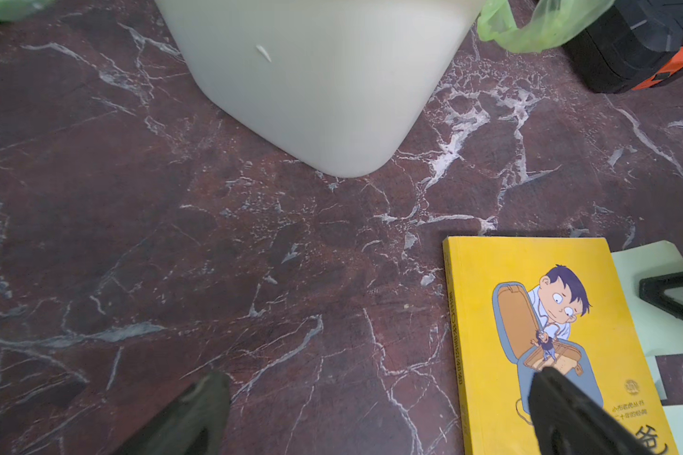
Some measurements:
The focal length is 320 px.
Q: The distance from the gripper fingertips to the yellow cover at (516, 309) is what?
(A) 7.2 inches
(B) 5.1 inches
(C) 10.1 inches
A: (A)
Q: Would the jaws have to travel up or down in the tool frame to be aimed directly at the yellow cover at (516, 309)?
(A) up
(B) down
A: (B)
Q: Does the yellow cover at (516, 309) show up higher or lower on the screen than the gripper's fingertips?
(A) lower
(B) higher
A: (B)
